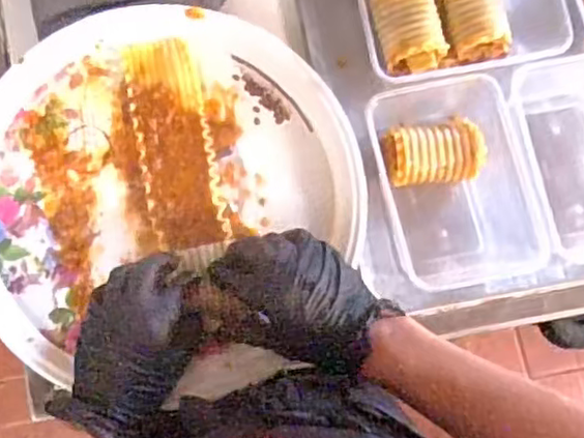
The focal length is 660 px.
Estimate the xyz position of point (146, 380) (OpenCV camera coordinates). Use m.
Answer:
(-0.110, 0.122, 0.482)

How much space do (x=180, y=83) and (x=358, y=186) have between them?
0.19 meters

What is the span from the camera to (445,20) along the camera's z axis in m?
0.64

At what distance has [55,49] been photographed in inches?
23.31

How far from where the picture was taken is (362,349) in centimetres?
50.2

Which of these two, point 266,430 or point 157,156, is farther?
point 157,156

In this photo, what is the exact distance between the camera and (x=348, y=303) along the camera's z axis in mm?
517

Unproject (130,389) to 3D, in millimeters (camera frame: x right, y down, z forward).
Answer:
(-122, 128, 480)

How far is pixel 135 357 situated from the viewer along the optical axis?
488 mm

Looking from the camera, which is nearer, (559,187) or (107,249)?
(107,249)

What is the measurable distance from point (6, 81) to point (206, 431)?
1.179 ft

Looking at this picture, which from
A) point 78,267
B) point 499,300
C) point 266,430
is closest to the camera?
point 266,430

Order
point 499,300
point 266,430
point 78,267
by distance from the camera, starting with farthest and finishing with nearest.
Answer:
point 499,300
point 78,267
point 266,430

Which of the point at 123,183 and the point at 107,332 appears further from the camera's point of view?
the point at 123,183

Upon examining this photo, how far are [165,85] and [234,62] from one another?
70mm

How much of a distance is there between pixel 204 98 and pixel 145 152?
0.07 m

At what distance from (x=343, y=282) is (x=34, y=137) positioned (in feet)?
1.00

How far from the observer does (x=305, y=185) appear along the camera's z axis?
60.9 centimetres

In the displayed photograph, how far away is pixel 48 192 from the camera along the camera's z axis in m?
0.57

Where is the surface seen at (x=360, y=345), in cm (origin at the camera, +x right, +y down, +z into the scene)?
(4.8, 9.4, 50.3)

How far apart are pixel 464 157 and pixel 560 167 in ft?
0.36

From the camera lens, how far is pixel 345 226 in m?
0.60

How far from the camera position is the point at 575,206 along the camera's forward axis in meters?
0.64
